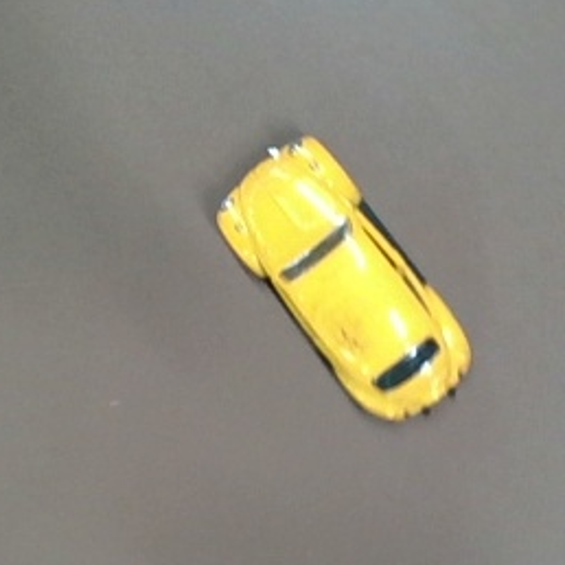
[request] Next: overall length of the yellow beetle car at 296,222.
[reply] 4.1in
